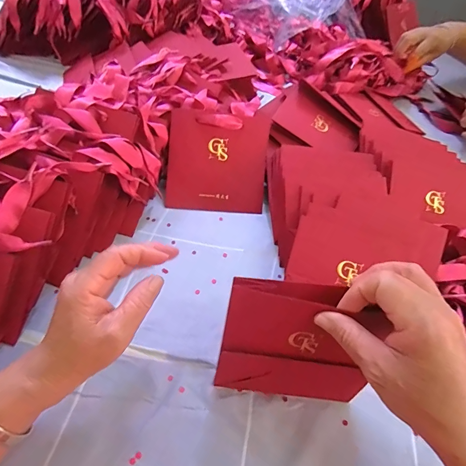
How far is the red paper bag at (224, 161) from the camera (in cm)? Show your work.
Opposite edges: (167, 162), (265, 162)
Real size ≈ 13.8 cm
Size in the image = 265 − 167 = 98 px
Focal length ≈ 330 px
Distance = focal length × real size ÷ size in the image = 330 × 13.8 ÷ 98 = 46.5 cm
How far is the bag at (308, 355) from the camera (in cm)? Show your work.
Opposite edges: (227, 310), (392, 329)
Real size ≈ 14.3 cm
Size in the image = √((392 − 227)² + (329 − 310)²) = 166 px
Distance = focal length × real size ÷ size in the image = 330 × 14.3 ÷ 166 = 28.4 cm
